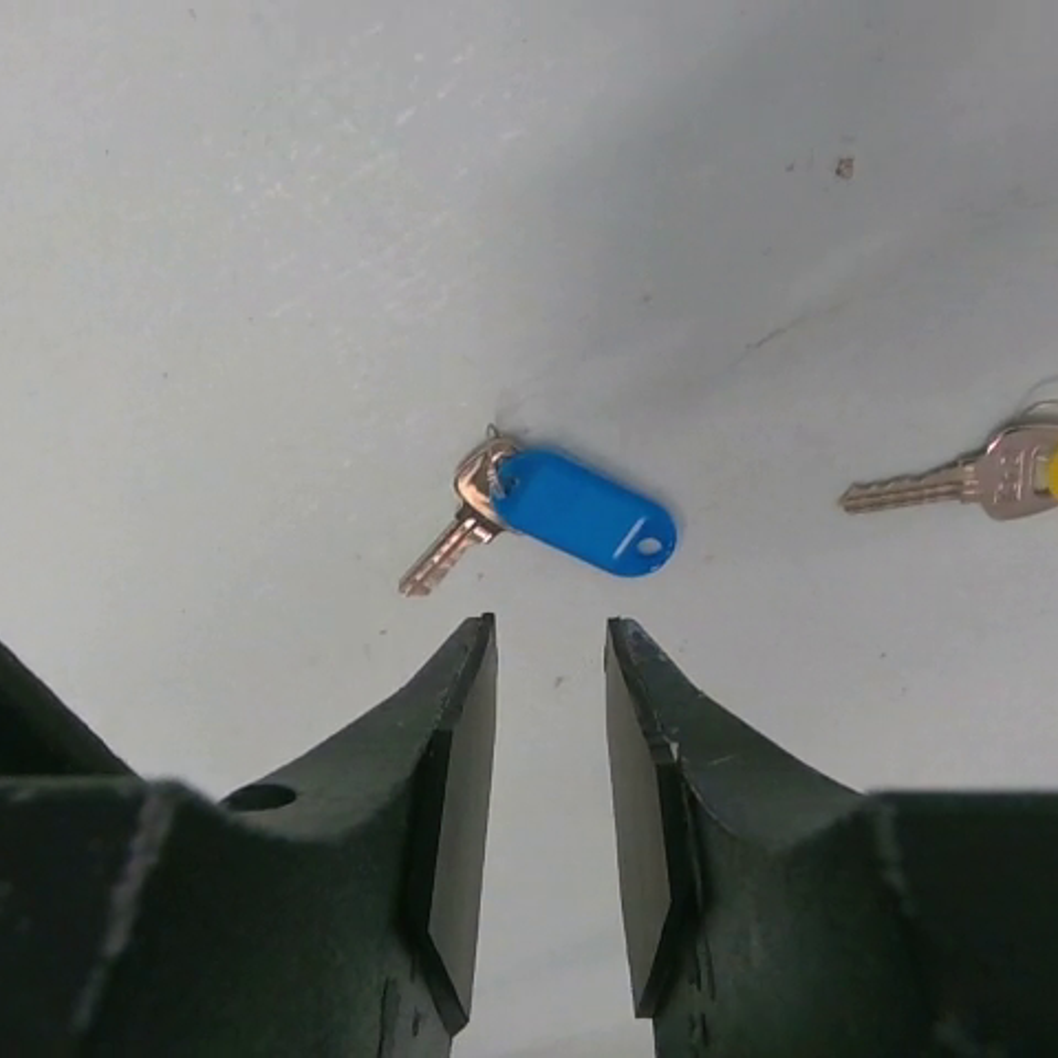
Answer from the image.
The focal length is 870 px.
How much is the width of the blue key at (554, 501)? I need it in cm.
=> 2.1 cm
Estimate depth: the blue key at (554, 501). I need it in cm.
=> 20.5 cm
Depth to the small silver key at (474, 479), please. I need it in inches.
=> 8.2 in
